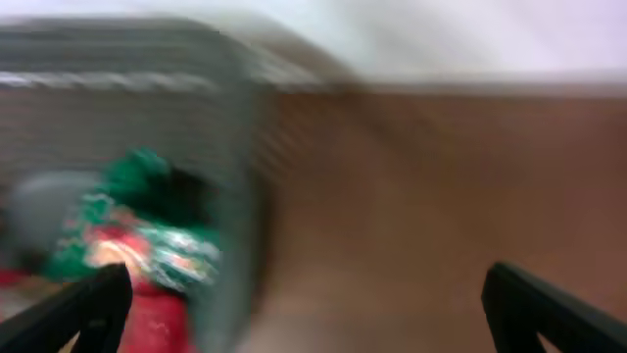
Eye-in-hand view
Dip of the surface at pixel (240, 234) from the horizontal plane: 51 deg
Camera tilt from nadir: 18 deg
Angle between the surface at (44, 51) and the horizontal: 59 deg
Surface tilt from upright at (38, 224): 86 deg
